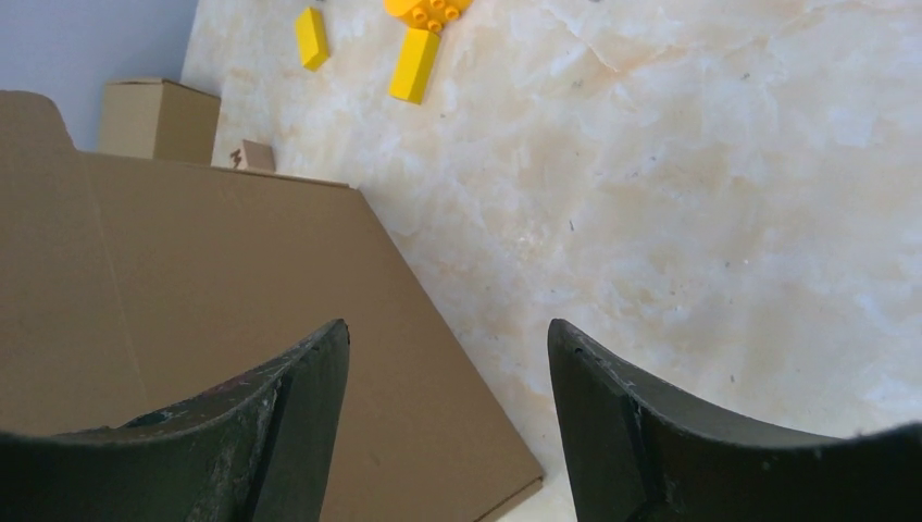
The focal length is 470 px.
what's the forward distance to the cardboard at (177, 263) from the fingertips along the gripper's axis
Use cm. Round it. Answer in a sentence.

Along where the gripper points, the separation between its tips and the cardboard at (177, 263) is 7 centimetres.

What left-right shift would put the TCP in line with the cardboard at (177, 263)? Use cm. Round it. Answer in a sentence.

With respect to the gripper tips, the lateral displacement of the cardboard at (177, 263) is 14 centimetres left.

